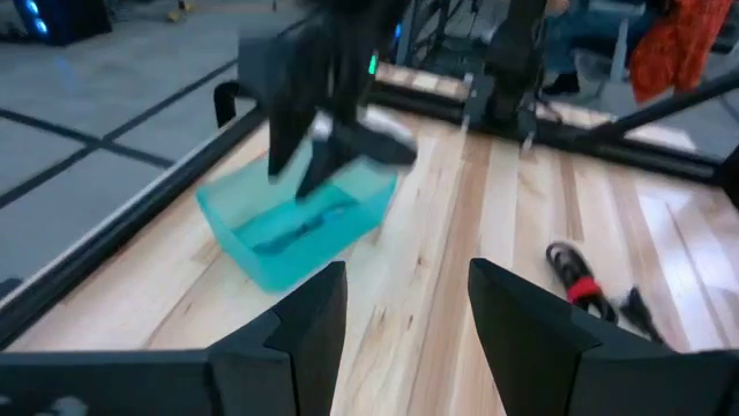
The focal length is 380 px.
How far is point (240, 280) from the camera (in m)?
0.374
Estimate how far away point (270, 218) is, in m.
0.438
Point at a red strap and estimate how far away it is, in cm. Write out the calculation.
Location: (586, 288)
Endpoints: (567, 294), (596, 283)
Size in the image = √((596 − 567)² + (294 − 283)²) = 31 px
Physical size ≈ 3.0 cm
Depth = focal length × physical size / size in the image = 380 × 3.0 / 31 = 36.8 cm
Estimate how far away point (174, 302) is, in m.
0.349
